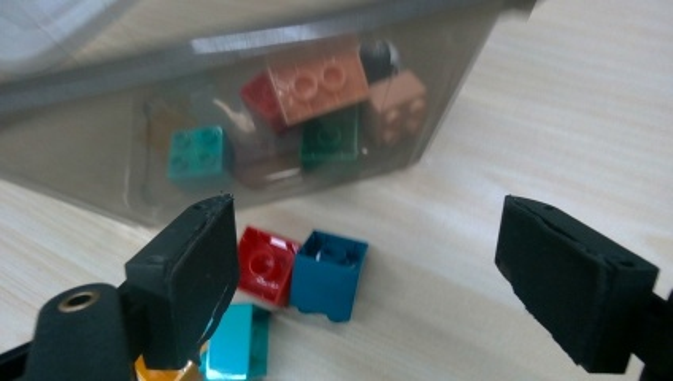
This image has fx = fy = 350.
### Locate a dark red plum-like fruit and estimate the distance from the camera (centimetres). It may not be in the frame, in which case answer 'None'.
None

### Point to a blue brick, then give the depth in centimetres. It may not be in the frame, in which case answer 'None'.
(329, 272), 16.1 cm

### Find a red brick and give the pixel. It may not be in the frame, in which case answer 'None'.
(265, 265)

